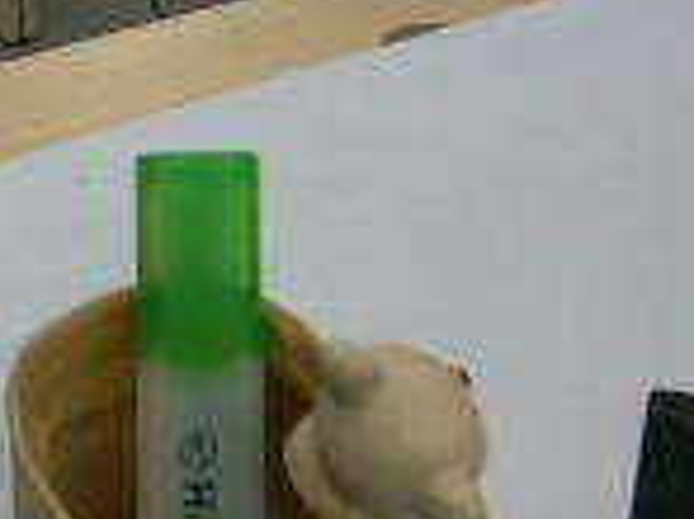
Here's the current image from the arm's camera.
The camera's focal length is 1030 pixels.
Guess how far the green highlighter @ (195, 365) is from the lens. 19.2 centimeters
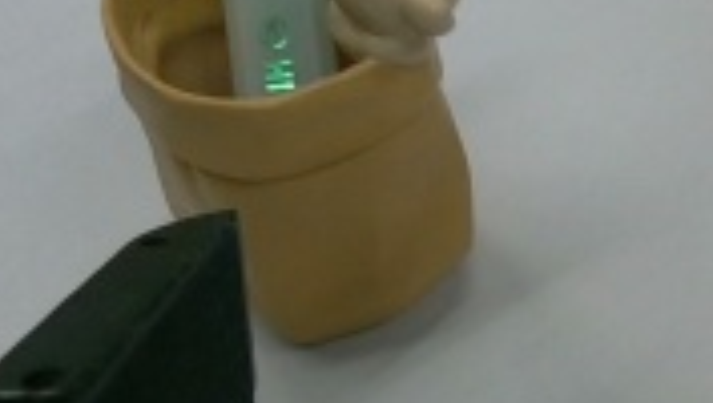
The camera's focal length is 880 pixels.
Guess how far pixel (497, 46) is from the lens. 30.2 centimeters
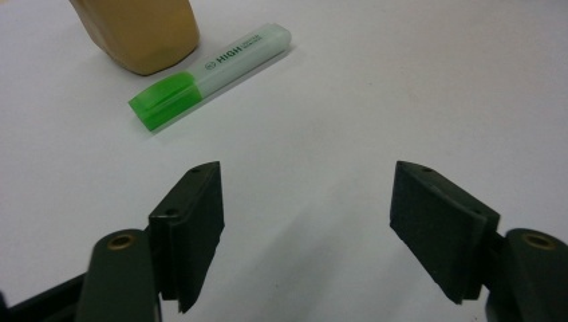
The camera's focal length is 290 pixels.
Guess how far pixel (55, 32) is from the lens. 26.1 centimeters
